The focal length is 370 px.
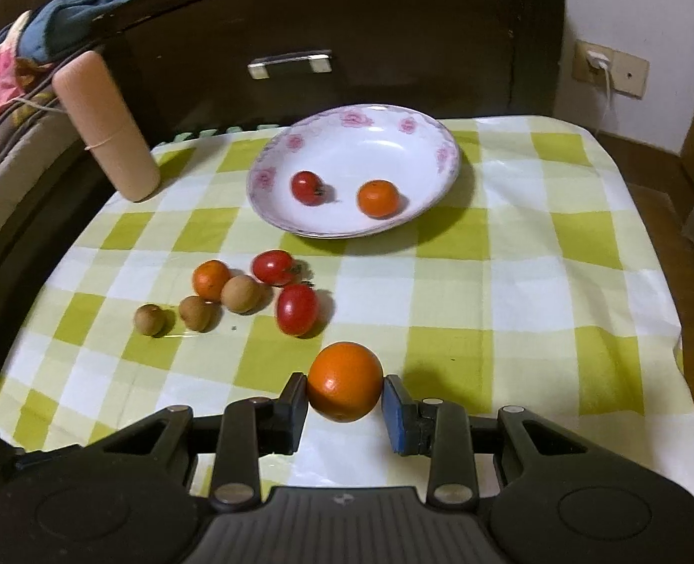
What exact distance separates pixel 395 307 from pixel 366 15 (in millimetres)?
280

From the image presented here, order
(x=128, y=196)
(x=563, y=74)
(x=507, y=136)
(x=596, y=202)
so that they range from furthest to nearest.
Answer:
(x=563, y=74) → (x=128, y=196) → (x=507, y=136) → (x=596, y=202)

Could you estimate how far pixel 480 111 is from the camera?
1.144 ft

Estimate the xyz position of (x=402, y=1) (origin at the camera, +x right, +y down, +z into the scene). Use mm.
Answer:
(52, -264, 275)

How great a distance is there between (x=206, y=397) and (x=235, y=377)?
0.026 m

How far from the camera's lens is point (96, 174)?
43.3cm

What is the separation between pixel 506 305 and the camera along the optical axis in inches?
9.36

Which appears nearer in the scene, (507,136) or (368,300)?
(368,300)

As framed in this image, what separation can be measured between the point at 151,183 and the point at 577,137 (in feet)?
1.554

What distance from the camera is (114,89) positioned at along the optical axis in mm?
297

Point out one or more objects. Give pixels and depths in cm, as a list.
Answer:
- small red tomato [306,188]: 30.7 cm
- table [530,269]: 24.6 cm
- white plate [435,149]: 31.5 cm
- pink ribbed cylinder [105,129]: 30.6 cm
- dark cabinet [390,24]: 29.8 cm
- small orange fruit [378,198]: 28.2 cm

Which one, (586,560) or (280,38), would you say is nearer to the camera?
(586,560)

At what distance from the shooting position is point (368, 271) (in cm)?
27.8

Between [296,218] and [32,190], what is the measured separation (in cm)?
35.3

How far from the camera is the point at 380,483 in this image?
0.619ft

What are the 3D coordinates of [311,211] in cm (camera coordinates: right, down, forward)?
(-3.0, -6.0, 31.7)

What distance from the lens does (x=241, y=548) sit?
0.136 ft

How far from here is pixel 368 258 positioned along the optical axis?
0.935 ft
